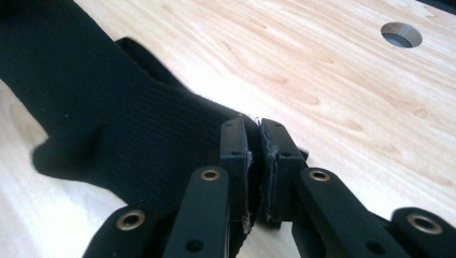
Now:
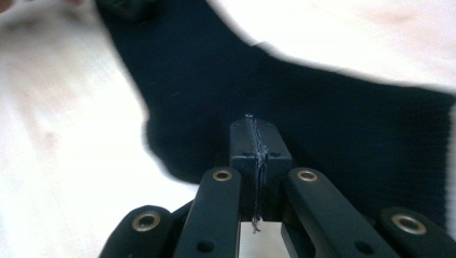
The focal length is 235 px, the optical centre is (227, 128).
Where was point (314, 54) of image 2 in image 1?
[234, 101]
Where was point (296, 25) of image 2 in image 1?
[223, 83]
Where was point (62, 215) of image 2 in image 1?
[66, 209]
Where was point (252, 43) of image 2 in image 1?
[196, 94]
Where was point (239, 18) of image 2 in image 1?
[188, 77]
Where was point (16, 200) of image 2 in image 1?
[27, 202]
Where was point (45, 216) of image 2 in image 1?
[52, 211]
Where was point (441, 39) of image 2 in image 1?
[301, 94]
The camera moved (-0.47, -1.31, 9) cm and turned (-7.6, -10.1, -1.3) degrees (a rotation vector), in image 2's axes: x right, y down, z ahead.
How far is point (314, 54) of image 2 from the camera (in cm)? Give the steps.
Same point in image 1: (234, 101)
Lens distortion: small
Without the rotation = (234, 101) rotated by (7.6, 10.1, 1.3) degrees = (278, 68)
Parallax in x = 278 − 314 = -36 px
Pixels from centre = 278 − 227 = 51 px
Depth = (focal length × move right − pixels from centre × move ahead) ÷ parallax = (235 × (-0.47) − 51 × 9) ÷ (-36) = (-110.45 − 459) ÷ (-36) = -569.45 ÷ (-36) = 15.8 cm
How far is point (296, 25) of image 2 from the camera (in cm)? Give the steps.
Same point in image 1: (223, 83)
Lens distortion: small
Without the rotation = (223, 83) rotated by (7.6, 10.1, 1.3) degrees = (267, 49)
Parallax in x = 267 − 296 = -29 px
Pixels from centre = 267 − 227 = 40 px
Depth = (focal length × move right − pixels from centre × move ahead) ÷ parallax = (235 × (-0.47) − 40 × 9) ÷ (-29) = (-110.45 − 360) ÷ (-29) = -470.45 ÷ (-29) = 16.2 cm
